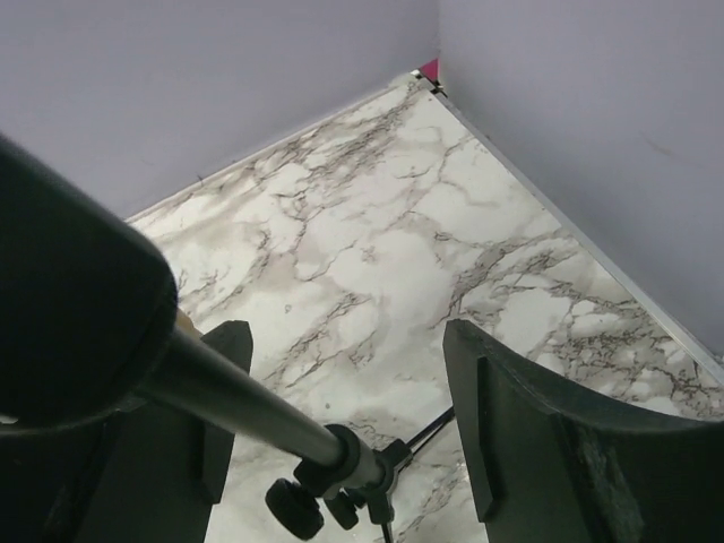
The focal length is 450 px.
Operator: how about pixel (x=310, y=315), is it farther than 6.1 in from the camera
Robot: yes
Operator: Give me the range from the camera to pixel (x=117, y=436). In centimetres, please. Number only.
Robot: 7.2
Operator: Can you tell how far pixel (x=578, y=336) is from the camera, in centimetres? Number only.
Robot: 30.9
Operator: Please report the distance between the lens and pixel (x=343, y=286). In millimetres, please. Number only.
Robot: 356
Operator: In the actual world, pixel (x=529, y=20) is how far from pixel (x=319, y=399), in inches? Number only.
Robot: 12.5
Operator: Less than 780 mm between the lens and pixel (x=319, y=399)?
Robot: yes
